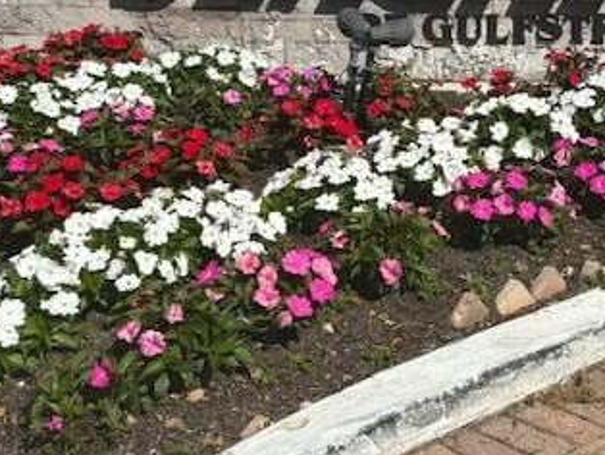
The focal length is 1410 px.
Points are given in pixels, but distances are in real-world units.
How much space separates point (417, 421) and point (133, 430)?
2.43ft

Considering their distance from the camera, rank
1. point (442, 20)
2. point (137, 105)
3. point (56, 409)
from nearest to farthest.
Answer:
1. point (56, 409)
2. point (137, 105)
3. point (442, 20)

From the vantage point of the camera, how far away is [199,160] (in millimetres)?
4964

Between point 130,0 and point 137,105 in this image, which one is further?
point 130,0

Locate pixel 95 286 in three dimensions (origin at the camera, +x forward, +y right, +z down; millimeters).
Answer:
(4058, -591, 167)

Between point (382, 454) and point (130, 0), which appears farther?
point (130, 0)

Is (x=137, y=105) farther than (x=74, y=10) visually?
No

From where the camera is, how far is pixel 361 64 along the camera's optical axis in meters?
5.34

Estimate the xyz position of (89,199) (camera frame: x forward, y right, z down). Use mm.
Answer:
(4776, -716, -95)

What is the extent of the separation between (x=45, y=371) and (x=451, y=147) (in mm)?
1636

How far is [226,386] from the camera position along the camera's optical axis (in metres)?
3.88

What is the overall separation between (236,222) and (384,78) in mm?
1736

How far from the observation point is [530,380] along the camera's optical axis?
13.0 ft

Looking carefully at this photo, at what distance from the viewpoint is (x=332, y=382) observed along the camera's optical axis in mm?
3941

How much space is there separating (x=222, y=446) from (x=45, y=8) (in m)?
3.73

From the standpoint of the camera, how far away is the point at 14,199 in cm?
476

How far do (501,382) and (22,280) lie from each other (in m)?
1.39

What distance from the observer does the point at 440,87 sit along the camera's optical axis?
6.47 m

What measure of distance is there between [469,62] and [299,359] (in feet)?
9.57

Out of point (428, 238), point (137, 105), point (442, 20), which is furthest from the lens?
point (442, 20)

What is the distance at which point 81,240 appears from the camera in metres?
4.21

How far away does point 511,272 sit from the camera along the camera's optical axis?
4.49 meters

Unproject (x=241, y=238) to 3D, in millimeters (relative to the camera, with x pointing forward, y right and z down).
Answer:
(4186, -179, 31)
